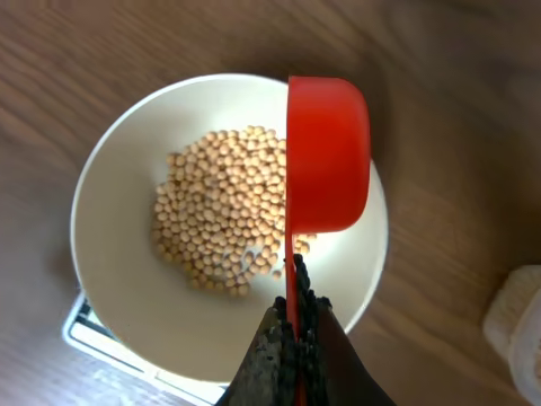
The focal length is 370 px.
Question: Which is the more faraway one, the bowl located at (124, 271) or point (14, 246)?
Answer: point (14, 246)

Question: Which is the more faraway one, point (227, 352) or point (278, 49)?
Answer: point (278, 49)

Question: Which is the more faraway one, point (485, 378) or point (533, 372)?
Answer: point (485, 378)

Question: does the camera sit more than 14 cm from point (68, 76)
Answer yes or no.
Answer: yes

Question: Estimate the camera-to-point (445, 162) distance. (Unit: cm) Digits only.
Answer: 30.5

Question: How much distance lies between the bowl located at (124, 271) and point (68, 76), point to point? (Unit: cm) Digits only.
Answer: 16.2

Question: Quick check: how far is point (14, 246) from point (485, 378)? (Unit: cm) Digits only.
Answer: 41.3

